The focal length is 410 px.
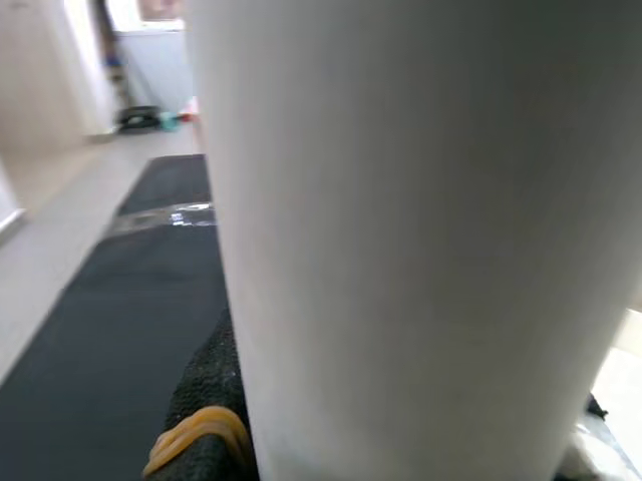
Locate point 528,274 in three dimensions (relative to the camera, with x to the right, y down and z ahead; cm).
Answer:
(2.3, 0.4, 4.4)

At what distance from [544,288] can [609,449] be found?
0.122ft

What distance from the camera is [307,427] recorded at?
0.06 meters

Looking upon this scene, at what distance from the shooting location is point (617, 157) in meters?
0.04

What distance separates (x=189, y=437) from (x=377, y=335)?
0.03 metres

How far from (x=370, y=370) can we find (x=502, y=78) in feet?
0.12

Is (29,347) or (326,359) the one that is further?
(29,347)

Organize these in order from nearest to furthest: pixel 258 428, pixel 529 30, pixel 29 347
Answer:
pixel 529 30 < pixel 258 428 < pixel 29 347

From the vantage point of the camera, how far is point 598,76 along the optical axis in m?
0.04

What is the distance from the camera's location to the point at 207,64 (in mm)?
47

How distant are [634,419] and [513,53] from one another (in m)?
0.25

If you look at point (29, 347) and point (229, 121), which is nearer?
point (229, 121)

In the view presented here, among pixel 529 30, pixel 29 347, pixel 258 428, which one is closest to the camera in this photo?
pixel 529 30

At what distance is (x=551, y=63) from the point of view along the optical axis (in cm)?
3.6

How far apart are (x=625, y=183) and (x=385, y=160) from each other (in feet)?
0.08

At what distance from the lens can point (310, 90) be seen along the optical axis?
0.04 meters

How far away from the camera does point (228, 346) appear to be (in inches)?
2.66

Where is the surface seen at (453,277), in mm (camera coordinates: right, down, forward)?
(15, 4, 45)

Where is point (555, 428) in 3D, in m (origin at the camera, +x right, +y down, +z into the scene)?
(0.034, 0.028, 0.059)

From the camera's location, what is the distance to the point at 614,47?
36mm

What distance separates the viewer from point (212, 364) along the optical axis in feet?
0.21

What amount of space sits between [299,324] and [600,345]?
0.04 m
